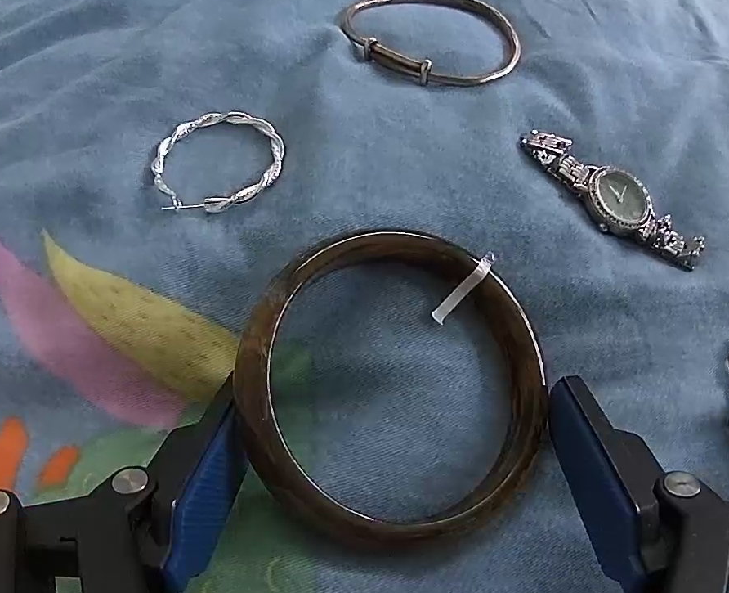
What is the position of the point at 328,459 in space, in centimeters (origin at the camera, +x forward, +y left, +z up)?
(10.6, 0.8, -3.5)

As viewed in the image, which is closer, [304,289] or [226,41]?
[304,289]

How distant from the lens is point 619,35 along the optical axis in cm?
18.4

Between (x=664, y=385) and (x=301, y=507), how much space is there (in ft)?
0.312

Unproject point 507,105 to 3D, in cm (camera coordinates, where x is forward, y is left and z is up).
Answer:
(15.6, -4.8, 6.4)

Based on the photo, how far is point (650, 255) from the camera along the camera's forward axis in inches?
5.29

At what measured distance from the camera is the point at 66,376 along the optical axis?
0.106 m

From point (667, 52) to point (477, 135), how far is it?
124 millimetres

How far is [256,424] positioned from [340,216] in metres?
0.058

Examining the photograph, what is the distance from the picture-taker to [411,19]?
0.176 meters

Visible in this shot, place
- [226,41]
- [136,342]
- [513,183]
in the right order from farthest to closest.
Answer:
[226,41] > [513,183] > [136,342]

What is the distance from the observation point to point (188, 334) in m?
0.113

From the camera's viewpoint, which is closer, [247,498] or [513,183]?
[247,498]

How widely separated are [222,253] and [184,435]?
49 mm

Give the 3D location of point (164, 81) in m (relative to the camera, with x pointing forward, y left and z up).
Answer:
(0.149, 0.069, 0.070)

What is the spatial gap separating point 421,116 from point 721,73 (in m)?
0.162

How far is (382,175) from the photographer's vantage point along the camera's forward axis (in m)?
0.137

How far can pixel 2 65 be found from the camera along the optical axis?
153 mm

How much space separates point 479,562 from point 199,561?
0.056 meters

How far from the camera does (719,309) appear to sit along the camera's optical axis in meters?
0.126

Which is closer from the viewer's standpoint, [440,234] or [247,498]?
[247,498]

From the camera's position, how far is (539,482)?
0.104 m

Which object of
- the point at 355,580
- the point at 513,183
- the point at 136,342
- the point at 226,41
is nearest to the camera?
the point at 355,580
